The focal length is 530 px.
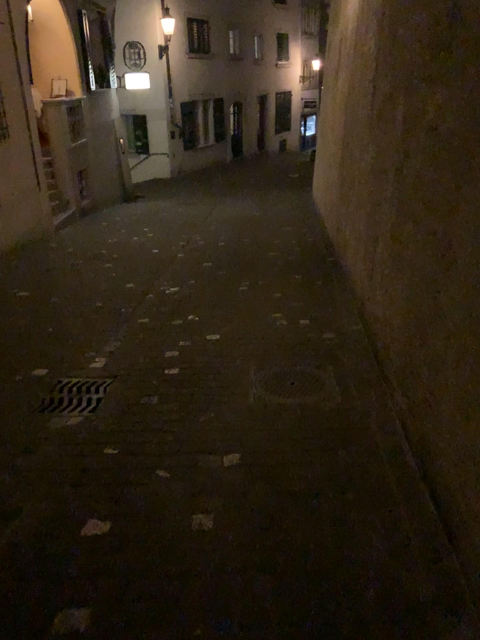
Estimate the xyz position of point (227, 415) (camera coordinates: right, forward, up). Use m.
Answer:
(-0.06, 2.89, -0.55)

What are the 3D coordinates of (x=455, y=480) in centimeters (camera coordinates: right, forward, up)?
(76, 186, -58)

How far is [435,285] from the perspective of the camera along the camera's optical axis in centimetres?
211

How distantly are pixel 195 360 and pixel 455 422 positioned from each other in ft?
6.77

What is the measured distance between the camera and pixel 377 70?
3.76 metres

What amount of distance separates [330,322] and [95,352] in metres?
1.81

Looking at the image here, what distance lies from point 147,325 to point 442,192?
9.26 feet

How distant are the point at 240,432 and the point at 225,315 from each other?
75.2 inches

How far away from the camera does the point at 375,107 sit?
3824 mm

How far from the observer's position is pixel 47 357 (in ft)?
12.4

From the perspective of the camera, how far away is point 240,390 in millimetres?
3188

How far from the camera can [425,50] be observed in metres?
2.44

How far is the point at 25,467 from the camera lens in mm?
2447

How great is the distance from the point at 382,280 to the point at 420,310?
3.27 feet

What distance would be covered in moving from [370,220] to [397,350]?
1.45 meters

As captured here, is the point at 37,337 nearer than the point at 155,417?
No

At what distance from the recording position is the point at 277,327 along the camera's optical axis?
13.7 feet

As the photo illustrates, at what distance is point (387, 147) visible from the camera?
3229 millimetres

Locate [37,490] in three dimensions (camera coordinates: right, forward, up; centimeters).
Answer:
(-87, 230, -76)
